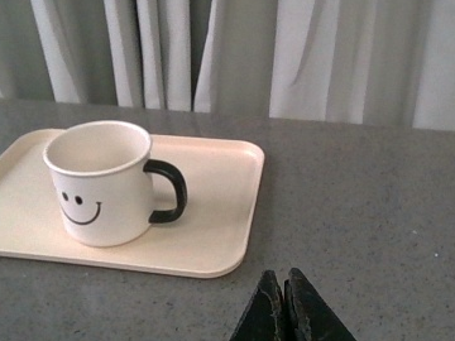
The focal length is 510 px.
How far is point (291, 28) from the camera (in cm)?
60.1
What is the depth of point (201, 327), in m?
0.389
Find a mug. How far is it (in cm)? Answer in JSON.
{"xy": [113, 202], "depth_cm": 43.3}
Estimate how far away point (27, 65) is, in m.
0.757
